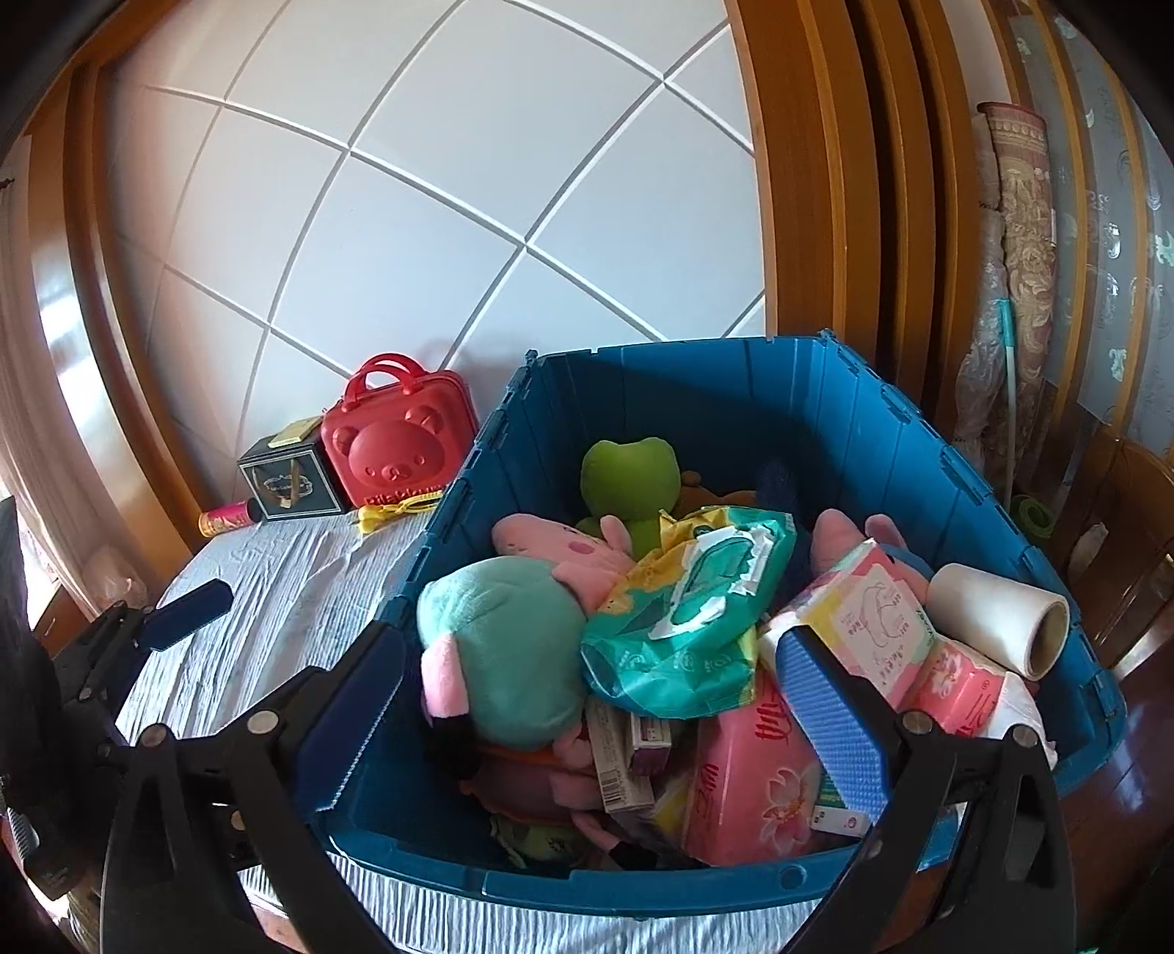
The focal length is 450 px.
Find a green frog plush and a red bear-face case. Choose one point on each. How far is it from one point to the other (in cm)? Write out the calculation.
Green frog plush: pixel (632, 478), depth ≈ 52.5 cm
Red bear-face case: pixel (404, 434), depth ≈ 76.0 cm
Gap in the image plane ≈ 38.9 cm
Depth gap = 76.0 − 52.5 = 23.5 cm
Total distance = √(gap in the image plane² + depth gap²) = √(38.9² + 23.5²) = 45.4 cm
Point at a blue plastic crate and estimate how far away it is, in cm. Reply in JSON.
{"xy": [844, 412], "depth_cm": 45.4}
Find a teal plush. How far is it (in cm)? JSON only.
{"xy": [507, 646], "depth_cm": 20.0}
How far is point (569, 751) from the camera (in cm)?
21.0
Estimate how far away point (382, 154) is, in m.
0.600
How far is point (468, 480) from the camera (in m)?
0.332
